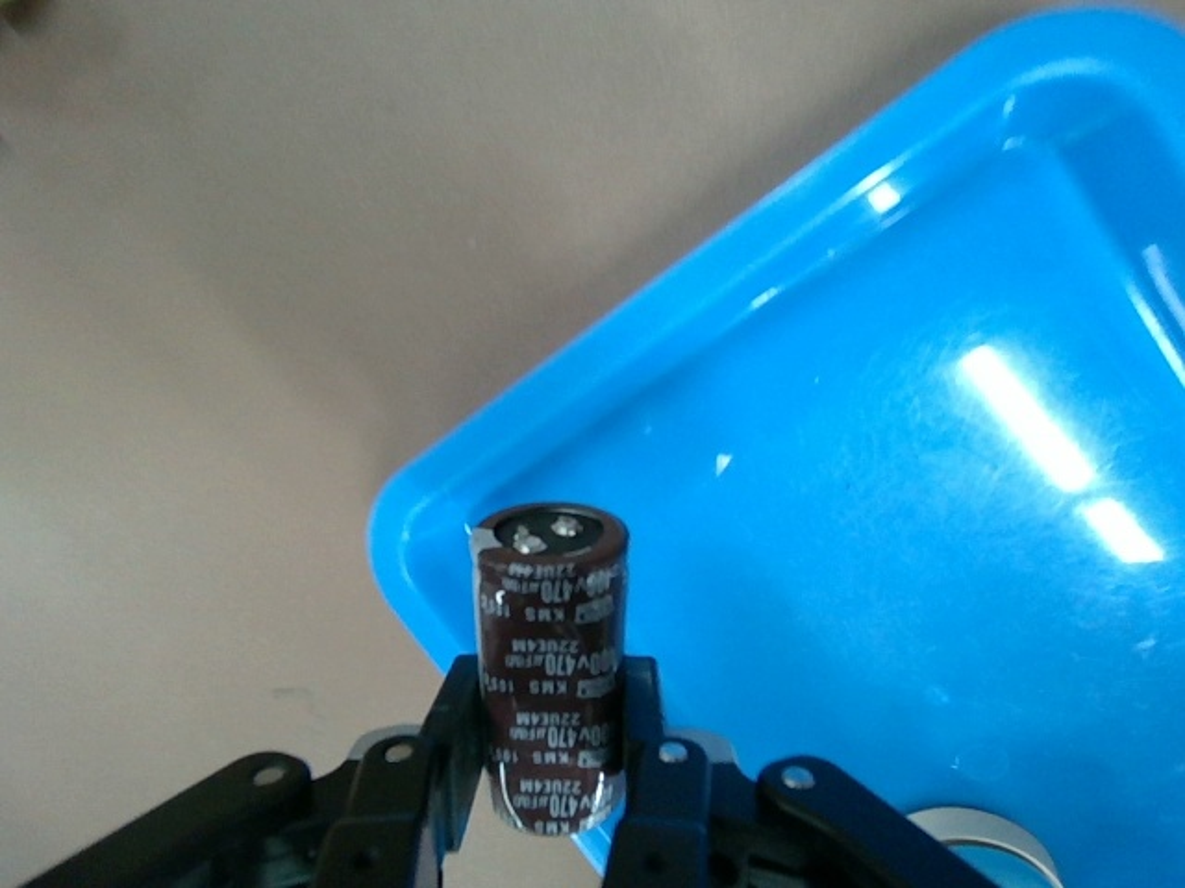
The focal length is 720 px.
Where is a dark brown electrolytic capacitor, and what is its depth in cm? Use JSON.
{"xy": [548, 650], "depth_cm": 12.8}
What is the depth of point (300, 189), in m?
0.241
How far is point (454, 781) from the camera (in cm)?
12.6
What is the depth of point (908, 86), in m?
0.192
